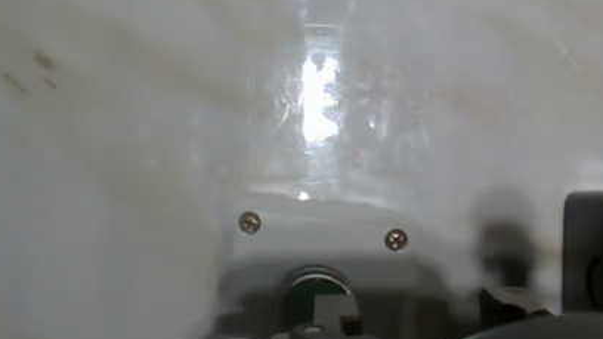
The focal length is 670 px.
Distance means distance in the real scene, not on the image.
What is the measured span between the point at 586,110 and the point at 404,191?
9.2 cm

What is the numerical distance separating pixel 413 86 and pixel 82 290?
0.583 feet

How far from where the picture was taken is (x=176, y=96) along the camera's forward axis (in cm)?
30.8

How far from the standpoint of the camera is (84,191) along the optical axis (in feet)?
1.004

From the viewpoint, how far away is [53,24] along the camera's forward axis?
0.308 metres

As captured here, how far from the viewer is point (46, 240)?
30.5cm

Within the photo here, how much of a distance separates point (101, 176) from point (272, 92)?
87 millimetres

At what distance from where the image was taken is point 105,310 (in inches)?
11.99

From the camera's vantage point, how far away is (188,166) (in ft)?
1.008

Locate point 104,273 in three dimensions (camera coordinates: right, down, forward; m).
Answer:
(-0.089, 0.047, 0.305)

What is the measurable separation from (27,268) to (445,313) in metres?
0.191

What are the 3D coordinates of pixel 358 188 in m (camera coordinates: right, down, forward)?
(0.026, 0.009, 0.308)

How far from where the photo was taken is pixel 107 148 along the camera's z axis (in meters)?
0.307

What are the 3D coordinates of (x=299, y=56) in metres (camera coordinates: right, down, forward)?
(-0.001, -0.052, 0.309)

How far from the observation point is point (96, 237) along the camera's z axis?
306mm

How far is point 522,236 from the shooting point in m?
0.308

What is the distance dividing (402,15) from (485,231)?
10.7 cm

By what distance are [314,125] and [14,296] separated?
0.512 feet
